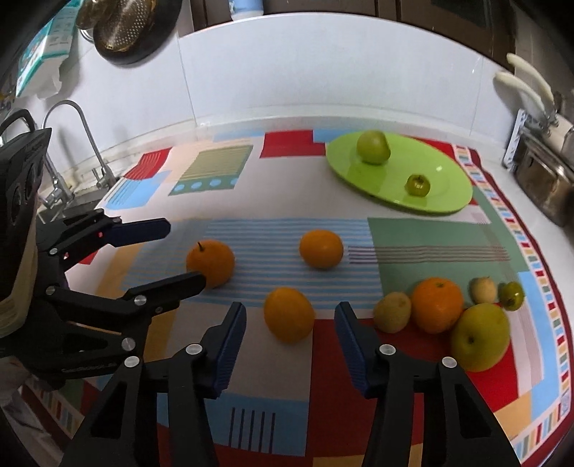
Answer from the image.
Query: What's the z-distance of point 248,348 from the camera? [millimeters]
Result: 144
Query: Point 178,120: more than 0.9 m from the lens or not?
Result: Nope.
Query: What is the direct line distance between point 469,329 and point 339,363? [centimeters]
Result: 9
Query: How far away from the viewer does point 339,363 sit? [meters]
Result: 0.13
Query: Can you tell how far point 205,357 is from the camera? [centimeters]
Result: 7
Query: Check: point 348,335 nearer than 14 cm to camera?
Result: Yep.
